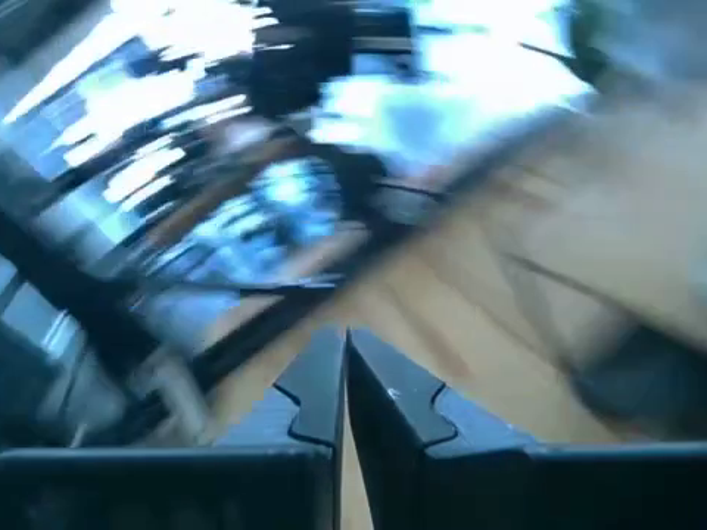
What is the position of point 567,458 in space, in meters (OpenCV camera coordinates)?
(0.016, 0.015, 0.038)

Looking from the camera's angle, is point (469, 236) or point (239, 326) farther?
point (239, 326)

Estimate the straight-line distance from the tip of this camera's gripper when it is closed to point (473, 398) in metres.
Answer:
0.390

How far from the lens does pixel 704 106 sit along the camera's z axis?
1.932ft

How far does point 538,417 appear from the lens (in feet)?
1.373

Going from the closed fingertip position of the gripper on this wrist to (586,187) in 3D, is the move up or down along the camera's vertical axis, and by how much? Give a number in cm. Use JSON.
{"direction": "up", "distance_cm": 11.1}

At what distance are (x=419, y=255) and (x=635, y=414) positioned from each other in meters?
0.353

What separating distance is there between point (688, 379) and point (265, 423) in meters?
0.401

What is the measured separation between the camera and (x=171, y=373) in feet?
2.227

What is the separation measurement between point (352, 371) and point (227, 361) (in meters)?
0.695

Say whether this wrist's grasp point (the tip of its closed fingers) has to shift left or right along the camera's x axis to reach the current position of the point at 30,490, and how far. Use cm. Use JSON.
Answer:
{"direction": "left", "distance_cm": 2.3}

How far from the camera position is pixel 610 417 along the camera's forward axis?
388 mm

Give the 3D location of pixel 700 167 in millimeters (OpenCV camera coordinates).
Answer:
(358, -102, 527)

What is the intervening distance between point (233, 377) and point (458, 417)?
693 millimetres

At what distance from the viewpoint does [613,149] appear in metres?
0.622

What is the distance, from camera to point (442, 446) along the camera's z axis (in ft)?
0.195

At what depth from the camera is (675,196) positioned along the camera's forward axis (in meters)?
0.515

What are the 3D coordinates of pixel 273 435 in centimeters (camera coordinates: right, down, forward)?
(-1.0, 2.1, 5.8)

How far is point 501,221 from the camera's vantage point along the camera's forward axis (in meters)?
0.639

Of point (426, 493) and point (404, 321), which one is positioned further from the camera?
point (404, 321)

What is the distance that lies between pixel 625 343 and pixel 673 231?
0.139 metres

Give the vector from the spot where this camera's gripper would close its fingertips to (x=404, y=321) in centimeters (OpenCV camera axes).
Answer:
(6.1, 5.2, 49.0)

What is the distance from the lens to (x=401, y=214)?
761mm

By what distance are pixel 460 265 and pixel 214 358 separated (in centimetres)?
41.1

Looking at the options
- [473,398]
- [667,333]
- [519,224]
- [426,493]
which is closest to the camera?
[426,493]

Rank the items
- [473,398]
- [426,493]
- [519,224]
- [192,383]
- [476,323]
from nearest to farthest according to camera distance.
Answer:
1. [426,493]
2. [473,398]
3. [476,323]
4. [519,224]
5. [192,383]
